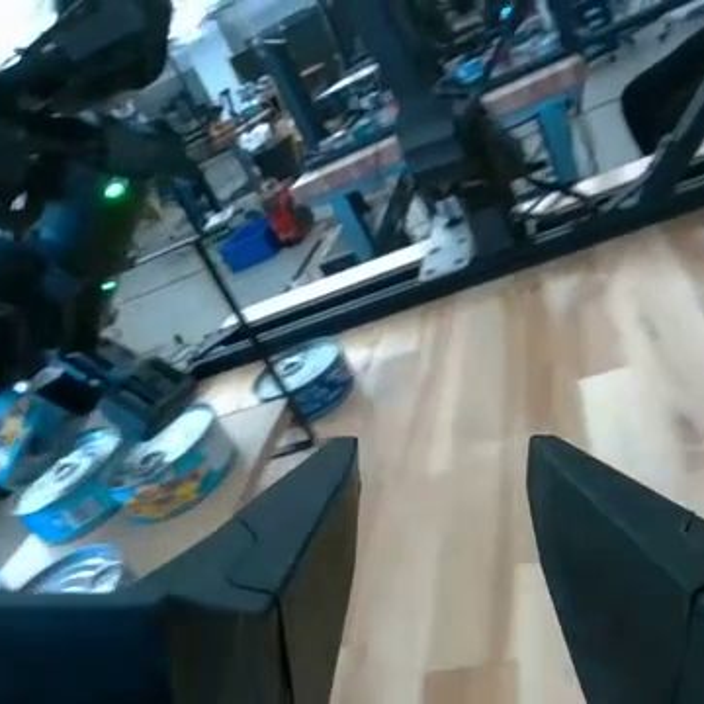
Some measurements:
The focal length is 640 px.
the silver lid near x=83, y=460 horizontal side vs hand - Left.
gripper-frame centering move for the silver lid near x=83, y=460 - 22.9 centimeters to the left, 16.3 centimeters down.
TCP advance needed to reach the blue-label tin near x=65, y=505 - 26.2 centimeters.
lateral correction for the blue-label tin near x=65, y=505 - Left.
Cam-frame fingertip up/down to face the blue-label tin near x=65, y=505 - Down.
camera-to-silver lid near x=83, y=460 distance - 44.3 centimeters.
